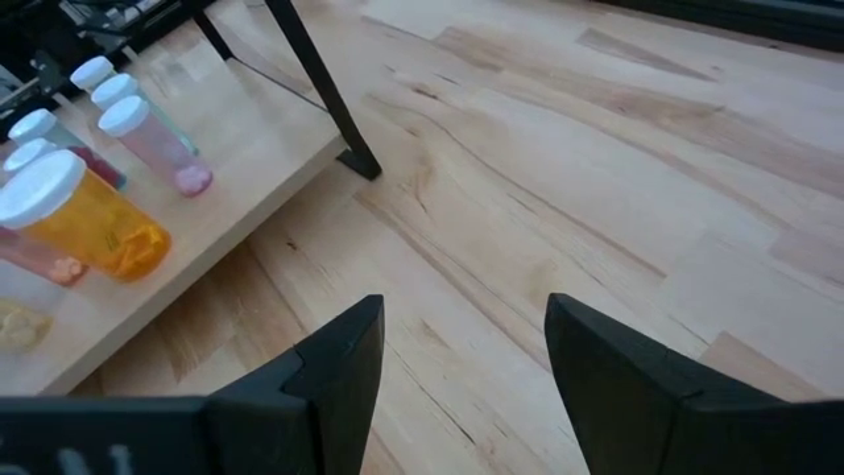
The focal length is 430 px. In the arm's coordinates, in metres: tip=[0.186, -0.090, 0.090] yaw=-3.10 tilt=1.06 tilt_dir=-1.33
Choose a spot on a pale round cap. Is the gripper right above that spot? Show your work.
Pale round cap: at (119, 87)
Where the gripper would land: (524, 421)
Gap right in the image ~ -0.201 m
Gap up in the image ~ 0.179 m
Image right, in the arm's axes = (cos(yaw), sin(yaw)) = (cos(-3.10), sin(-3.10)) = (-0.999, -0.042)
Image up, in the arm's axes = (-sin(yaw), cos(yaw)) = (0.042, -0.999)
Move = gap right * image right + gap up * image up = -0.201 * (-0.999, -0.042) + 0.179 * (0.042, -0.999) = (0.208, -0.170) m
Goal = tip + move = (0.186, -0.090) + (0.208, -0.170) = (0.394, -0.260) m
Length of the move = sqrt(0.208**2 + (-0.170)**2) = 0.269 m
Lined up (within 0.02 m)? 0.269 >= 0.02, so no
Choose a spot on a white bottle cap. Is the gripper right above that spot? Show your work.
White bottle cap: at (124, 116)
Where the gripper would land: (524, 421)
Gap right in the image ~ -0.181 m
Gap up in the image ~ 0.146 m
Image right, in the arm's axes = (cos(yaw), sin(yaw)) = (cos(-3.10), sin(-3.10)) = (-0.999, -0.042)
Image up, in the arm's axes = (-sin(yaw), cos(yaw)) = (0.042, -0.999)
Move = gap right * image right + gap up * image up = -0.181 * (-0.999, -0.042) + 0.146 * (0.042, -0.999) = (0.187, -0.138) m
Goal = tip + move = (0.186, -0.090) + (0.187, -0.138) = (0.373, -0.228) m
Length of the move = sqrt(0.187**2 + (-0.138)**2) = 0.232 m
Lined up (within 0.02 m)? 0.232 >= 0.02, so no
